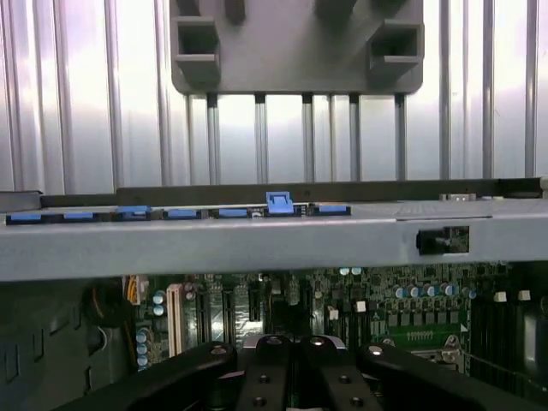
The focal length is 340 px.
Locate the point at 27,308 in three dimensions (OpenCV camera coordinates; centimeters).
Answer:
(-11.3, 4.6, 15.3)

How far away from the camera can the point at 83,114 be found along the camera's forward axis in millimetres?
277

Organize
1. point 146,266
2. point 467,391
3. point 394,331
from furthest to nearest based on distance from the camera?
point 394,331 → point 146,266 → point 467,391

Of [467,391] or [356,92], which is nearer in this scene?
[467,391]

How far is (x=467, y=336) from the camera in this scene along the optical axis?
0.916ft

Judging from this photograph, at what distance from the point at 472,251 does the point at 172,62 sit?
0.247m

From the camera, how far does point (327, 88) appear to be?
0.918 ft

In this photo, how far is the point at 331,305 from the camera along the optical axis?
270mm

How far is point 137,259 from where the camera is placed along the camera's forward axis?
11.4cm

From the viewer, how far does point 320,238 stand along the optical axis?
0.117 m

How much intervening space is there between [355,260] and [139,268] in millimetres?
74

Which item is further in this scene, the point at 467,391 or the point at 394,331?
the point at 394,331

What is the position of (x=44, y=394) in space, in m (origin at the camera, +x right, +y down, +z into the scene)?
(-0.113, 0.092, 0.165)

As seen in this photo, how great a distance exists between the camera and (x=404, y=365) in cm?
9.4

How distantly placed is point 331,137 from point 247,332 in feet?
0.575

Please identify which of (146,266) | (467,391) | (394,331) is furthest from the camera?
(394,331)

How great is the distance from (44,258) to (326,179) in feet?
0.712

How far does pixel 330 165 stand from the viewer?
0.939 feet

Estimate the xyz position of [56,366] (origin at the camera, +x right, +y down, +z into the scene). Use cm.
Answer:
(-11.4, 8.3, 17.6)

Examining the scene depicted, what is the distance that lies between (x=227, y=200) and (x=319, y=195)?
7.4cm

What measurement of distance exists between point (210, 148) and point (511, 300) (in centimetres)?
27.3

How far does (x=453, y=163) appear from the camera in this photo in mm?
291
